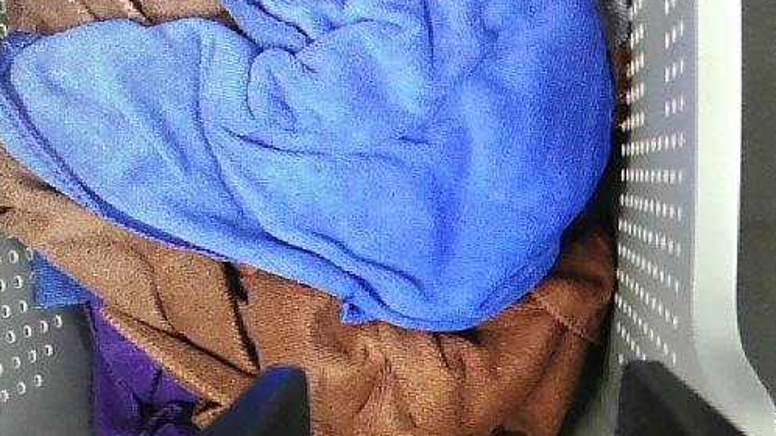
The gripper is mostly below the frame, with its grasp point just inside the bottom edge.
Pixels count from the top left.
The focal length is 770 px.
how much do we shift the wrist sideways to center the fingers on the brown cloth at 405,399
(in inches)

Something like 0.7 inches to the left.

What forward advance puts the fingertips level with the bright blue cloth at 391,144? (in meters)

0.181 meters ahead.

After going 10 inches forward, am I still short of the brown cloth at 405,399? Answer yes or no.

No.

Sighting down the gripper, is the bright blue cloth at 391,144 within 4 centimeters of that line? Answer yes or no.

Yes.

